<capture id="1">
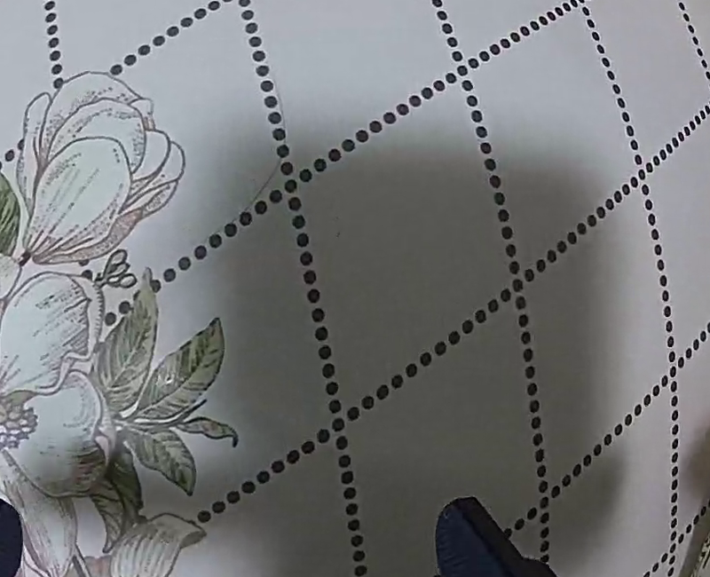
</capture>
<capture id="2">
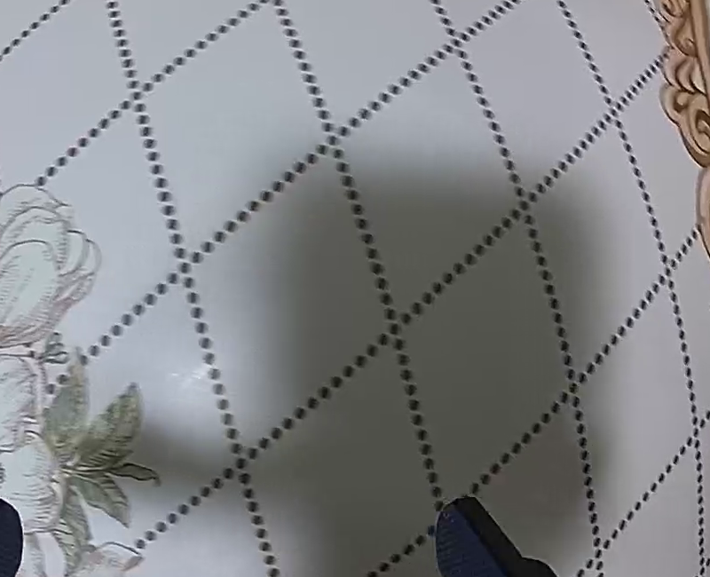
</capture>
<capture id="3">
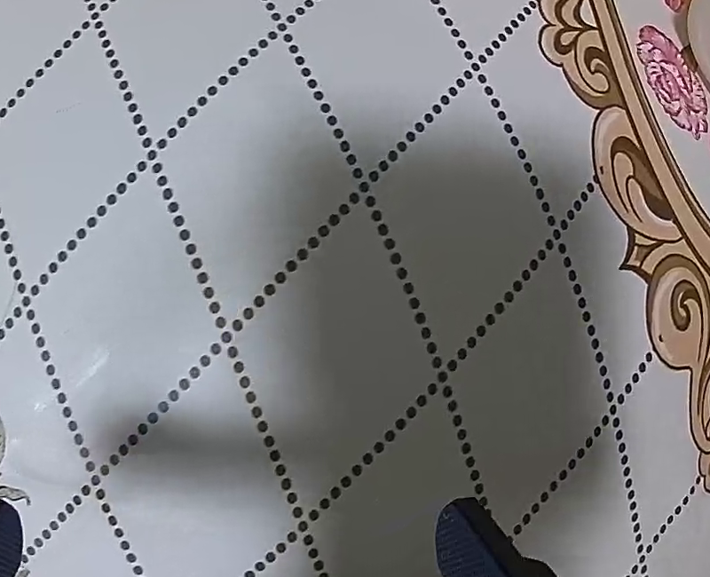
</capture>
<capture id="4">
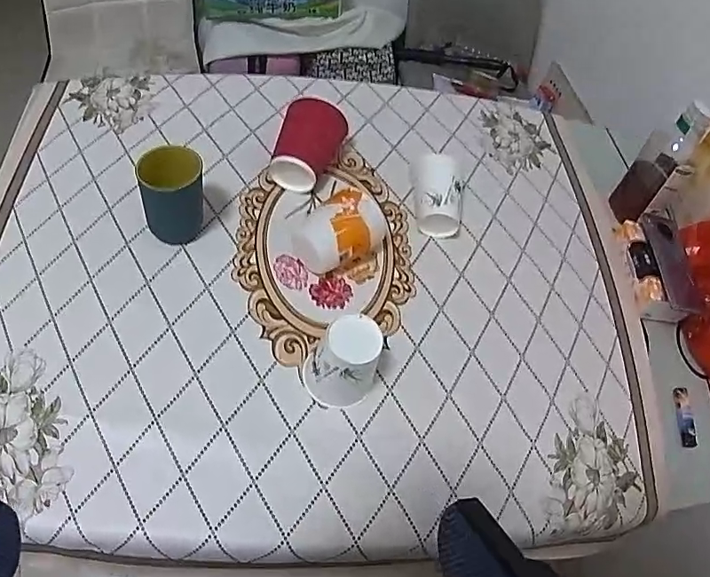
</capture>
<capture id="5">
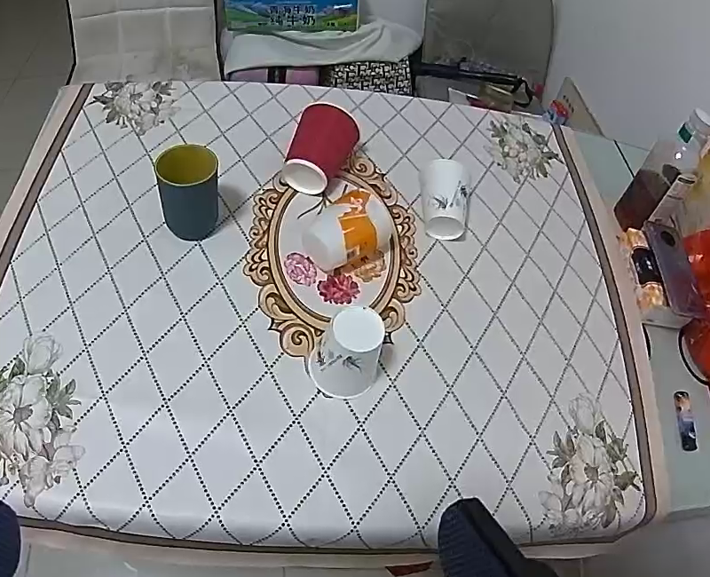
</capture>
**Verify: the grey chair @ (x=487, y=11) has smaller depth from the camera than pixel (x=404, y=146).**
No

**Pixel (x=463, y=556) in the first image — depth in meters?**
0.100 metres

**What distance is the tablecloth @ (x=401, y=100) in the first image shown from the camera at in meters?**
0.148 metres

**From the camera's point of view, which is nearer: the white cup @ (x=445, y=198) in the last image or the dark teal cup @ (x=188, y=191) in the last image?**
The dark teal cup

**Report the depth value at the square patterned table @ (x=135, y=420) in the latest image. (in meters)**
0.511 metres

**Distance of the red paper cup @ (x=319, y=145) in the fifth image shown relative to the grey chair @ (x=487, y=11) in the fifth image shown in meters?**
1.056 metres

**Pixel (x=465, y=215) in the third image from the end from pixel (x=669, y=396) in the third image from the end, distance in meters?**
0.105 metres

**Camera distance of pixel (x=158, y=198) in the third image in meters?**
0.162 metres

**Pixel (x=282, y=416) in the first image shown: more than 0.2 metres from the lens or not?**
No

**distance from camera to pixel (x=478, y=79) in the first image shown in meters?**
0.152 metres

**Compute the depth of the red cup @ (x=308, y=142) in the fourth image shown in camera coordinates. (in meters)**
0.662 metres

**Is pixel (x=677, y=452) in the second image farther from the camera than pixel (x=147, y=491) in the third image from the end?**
Yes

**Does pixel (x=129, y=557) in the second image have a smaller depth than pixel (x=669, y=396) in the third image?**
Yes

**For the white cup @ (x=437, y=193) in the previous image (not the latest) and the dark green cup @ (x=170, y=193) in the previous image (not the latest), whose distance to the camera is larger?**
The white cup

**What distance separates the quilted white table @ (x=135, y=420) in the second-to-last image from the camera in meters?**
0.496 metres

